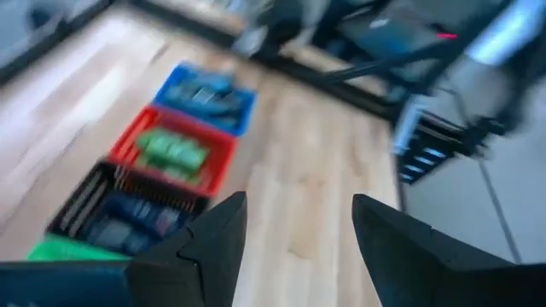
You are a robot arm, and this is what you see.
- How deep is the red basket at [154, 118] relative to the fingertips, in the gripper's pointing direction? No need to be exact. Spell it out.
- Thirty-three centimetres.
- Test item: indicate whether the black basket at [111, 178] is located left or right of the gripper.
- Left.
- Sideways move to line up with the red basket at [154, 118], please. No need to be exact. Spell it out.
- Left twenty centimetres.
